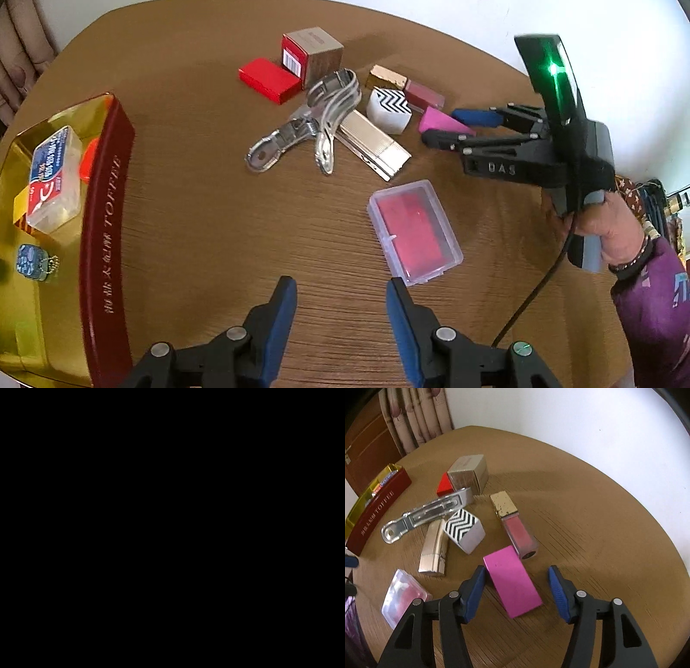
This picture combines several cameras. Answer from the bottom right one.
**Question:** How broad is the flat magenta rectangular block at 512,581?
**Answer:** Roughly 0.031 meters

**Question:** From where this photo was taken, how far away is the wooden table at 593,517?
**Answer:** Roughly 0.161 meters

